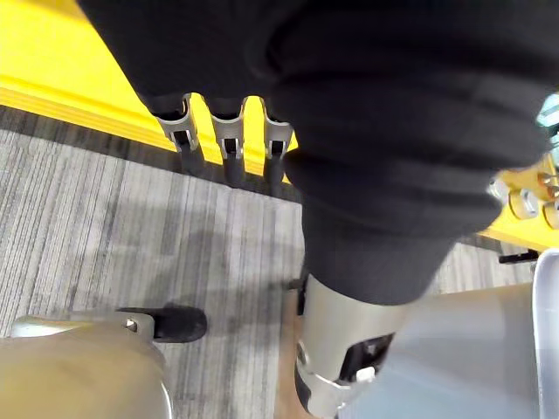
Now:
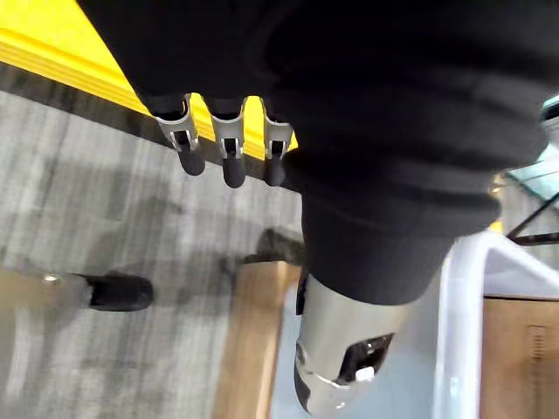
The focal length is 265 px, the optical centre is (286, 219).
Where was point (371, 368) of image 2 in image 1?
on the gripper
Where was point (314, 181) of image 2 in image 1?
on the gripper
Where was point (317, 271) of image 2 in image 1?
on the gripper
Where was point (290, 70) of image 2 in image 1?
on the gripper
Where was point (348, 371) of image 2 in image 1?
on the gripper
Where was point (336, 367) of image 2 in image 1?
on the gripper
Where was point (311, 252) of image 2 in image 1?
on the gripper
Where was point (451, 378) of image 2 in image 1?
out of view
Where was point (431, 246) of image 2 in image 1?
on the gripper
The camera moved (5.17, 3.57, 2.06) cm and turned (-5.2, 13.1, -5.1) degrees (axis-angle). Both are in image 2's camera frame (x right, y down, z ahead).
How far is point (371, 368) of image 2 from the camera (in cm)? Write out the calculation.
Same point in image 1: it moves with the camera, so can't triangulate
Estimated depth ≈ 8.3 cm
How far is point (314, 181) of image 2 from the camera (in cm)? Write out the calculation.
Same point in image 1: it moves with the camera, so can't triangulate
Estimated depth ≈ 6.1 cm
